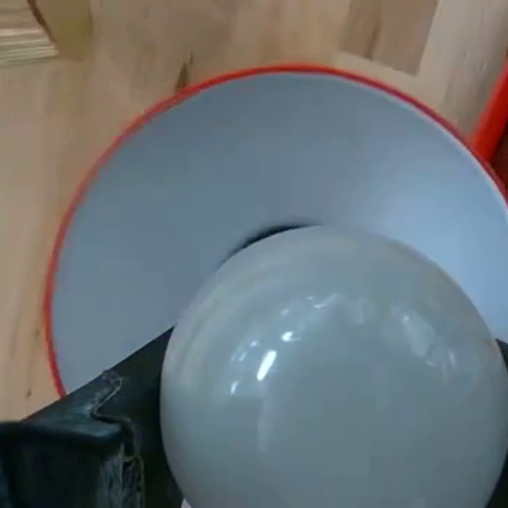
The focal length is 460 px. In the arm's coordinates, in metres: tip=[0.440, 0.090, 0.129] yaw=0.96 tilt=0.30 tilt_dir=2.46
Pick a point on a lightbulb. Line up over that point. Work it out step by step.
Lightbulb: at (337, 390)
Going straight down, the gripper lands at: (325, 337)
Offset right in the picture ≈ -0.003 m
Offset up in the picture ≈ 0.002 m
Picture right, in the arm's axes = (cos(yaw), sin(yaw)) = (cos(0.96), sin(0.96)) = (0.574, 0.819)
Picture up, in the arm's axes = (-sin(yaw), cos(yaw)) = (-0.819, 0.574)
Move = offset right × picture right + offset up × picture up = -0.003 × (0.574, 0.819) + 0.002 × (-0.819, 0.574) = (-0.003, -0.001) m
New position = tip + move = (0.440, 0.090) + (-0.003, -0.001) = (0.437, 0.089) m
Length of the move = √((-0.003)² + (-0.001)²) = 0.003 m
Lined up to begin with (within 0.02 m)? 0.003 < 0.02, so yes
